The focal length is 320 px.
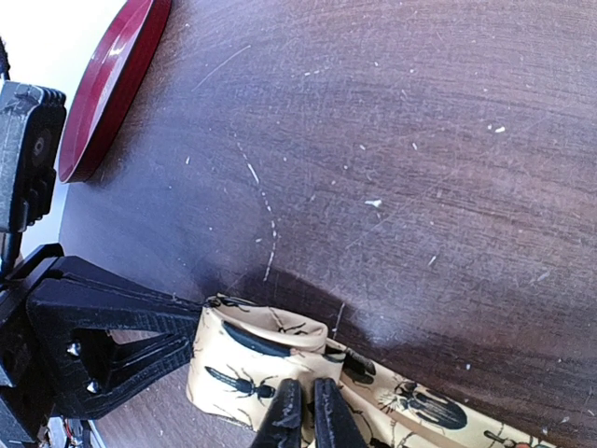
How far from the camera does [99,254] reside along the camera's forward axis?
0.832 ft

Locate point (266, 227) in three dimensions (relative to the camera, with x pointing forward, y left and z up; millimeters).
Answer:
(131, 15, -2)

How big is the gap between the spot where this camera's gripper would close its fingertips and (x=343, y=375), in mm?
13

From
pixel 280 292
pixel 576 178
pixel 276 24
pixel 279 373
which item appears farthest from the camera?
pixel 276 24

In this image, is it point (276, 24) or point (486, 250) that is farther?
point (276, 24)

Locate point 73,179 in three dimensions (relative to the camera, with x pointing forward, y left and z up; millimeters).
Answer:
(299, 266, 49)

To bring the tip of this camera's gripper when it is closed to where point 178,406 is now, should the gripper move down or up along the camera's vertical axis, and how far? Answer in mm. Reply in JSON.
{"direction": "down", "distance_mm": 51}

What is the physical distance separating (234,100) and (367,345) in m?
0.14

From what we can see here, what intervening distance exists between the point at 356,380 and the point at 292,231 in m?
0.06

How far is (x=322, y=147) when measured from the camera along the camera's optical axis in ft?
0.40

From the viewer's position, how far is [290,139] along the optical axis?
0.13 m

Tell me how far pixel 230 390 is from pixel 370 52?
13.7 cm

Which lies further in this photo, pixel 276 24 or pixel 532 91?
pixel 276 24

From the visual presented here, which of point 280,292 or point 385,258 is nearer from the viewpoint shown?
point 385,258

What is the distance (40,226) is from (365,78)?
53.1cm

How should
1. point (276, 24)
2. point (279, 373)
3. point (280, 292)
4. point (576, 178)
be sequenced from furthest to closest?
point (276, 24) > point (280, 292) > point (279, 373) > point (576, 178)

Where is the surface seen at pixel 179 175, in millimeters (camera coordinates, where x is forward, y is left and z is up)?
(181, 74, 28)

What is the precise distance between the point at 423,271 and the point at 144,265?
0.18m

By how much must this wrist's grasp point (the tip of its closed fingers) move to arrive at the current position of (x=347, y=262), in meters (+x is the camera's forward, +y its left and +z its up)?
(0.014, -0.014, 0.041)

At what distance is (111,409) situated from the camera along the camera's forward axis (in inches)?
4.24

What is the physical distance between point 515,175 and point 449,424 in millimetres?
75

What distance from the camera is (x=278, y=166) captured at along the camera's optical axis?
0.436ft

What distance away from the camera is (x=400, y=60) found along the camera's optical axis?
0.11m

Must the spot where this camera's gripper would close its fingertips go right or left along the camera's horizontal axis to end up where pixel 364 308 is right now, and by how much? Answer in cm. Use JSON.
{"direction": "right", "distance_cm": 1.9}

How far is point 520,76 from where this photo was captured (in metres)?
0.08

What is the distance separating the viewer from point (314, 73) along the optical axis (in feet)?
0.43

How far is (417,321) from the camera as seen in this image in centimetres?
8.9
